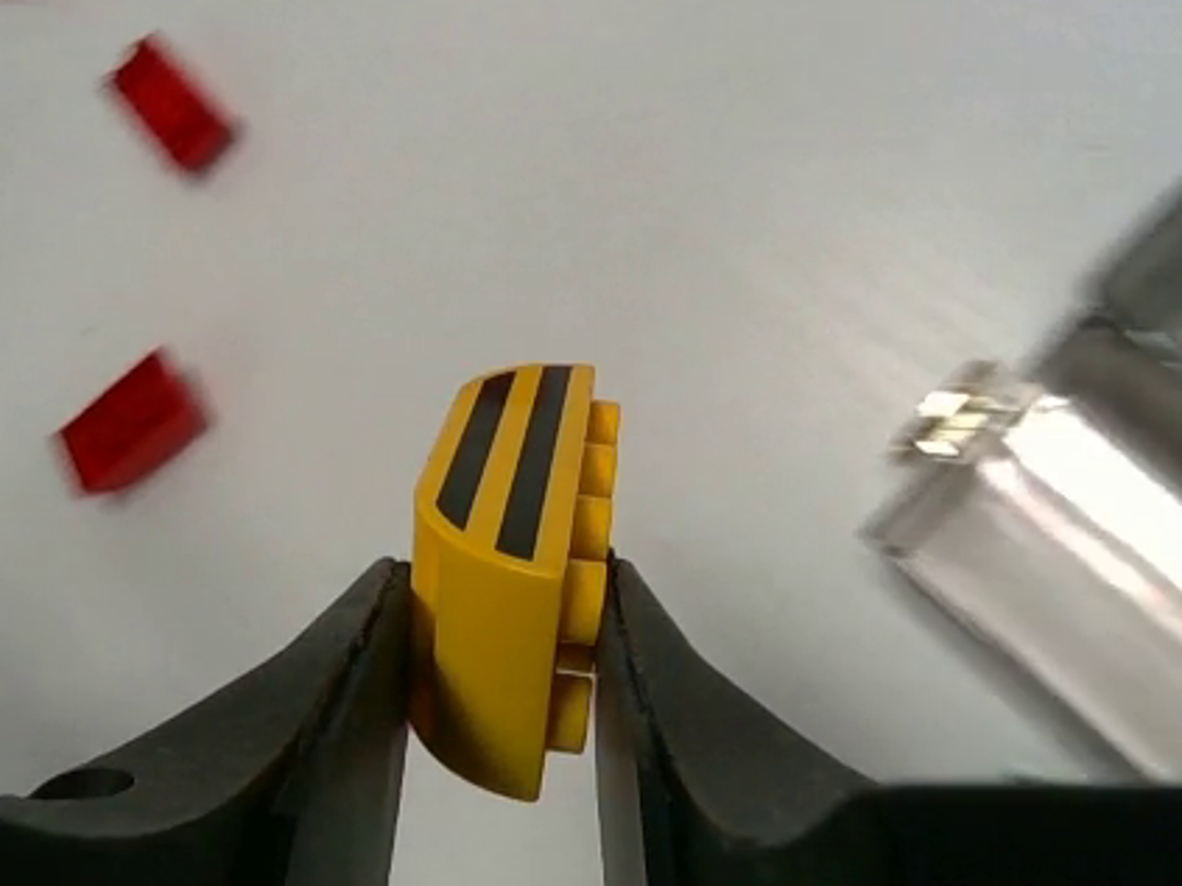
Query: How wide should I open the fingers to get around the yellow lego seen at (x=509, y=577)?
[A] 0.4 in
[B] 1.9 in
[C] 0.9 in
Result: C
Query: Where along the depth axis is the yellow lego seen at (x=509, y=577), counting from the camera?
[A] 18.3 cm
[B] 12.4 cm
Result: B
